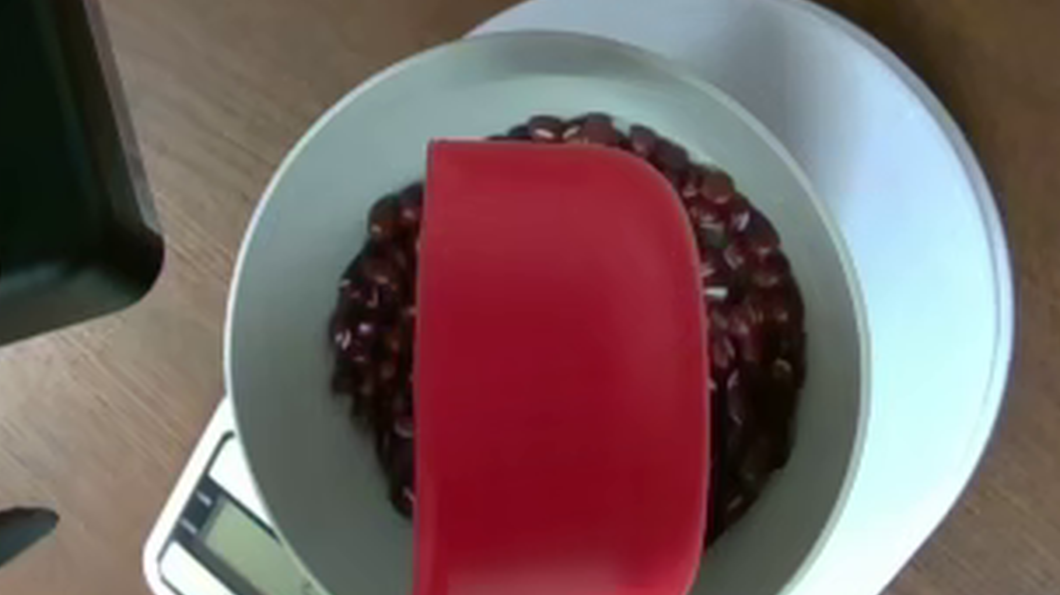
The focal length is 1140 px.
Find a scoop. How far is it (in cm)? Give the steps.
Pixel: (561, 295)
Opposite edges: (418, 421), (708, 427)
Size in pixels = √((708 - 418)² + (427 - 421)²) = 290 px
True size ≈ 2.6 cm
Depth = focal length × true size / size in pixels = 1140 × 2.6 / 290 = 10.2 cm
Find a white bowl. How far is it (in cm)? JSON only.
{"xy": [467, 89], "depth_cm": 21.9}
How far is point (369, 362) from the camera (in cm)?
24.8
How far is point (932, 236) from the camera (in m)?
0.221
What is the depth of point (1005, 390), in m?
0.253
